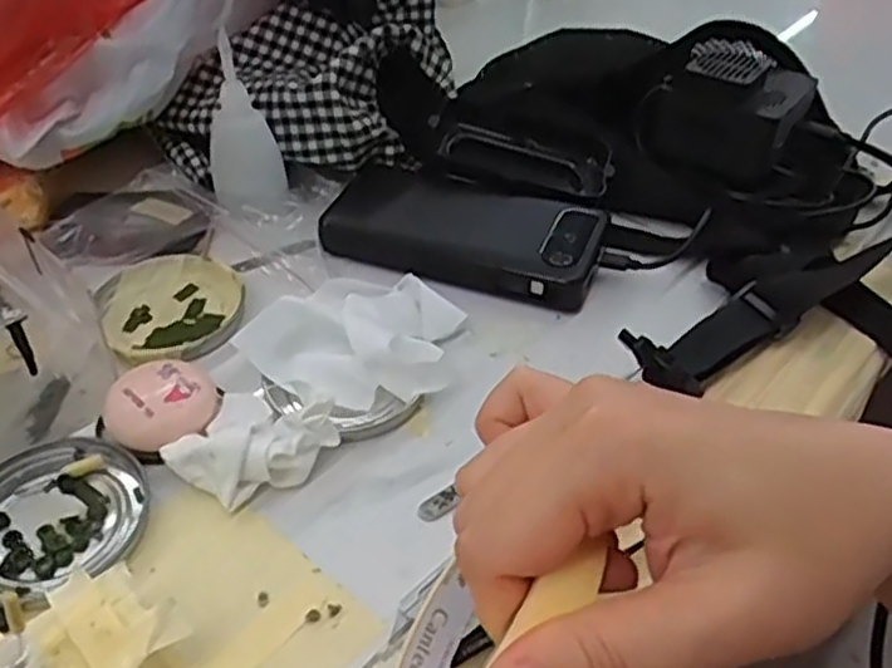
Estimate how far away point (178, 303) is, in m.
0.439
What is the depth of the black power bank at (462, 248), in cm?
48.2
